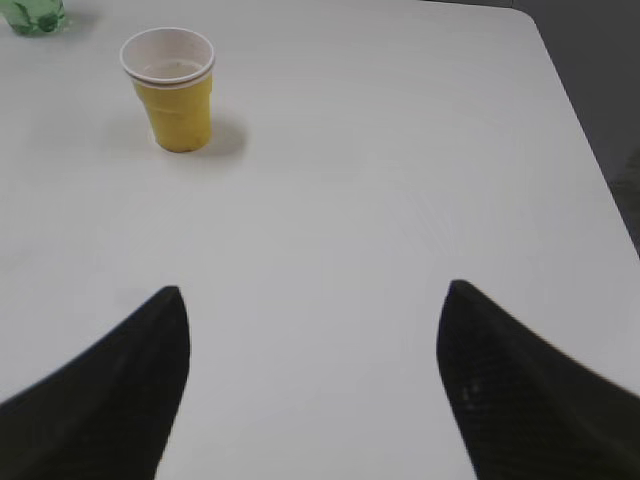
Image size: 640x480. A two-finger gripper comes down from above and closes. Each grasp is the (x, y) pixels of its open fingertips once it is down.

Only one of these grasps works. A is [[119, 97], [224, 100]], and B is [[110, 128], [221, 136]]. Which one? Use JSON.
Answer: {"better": "A", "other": "misses"}

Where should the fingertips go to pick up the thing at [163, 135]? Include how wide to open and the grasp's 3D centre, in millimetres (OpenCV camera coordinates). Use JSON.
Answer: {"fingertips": [[116, 92], [229, 78]], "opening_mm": 90, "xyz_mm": [-120, -112, 403]}

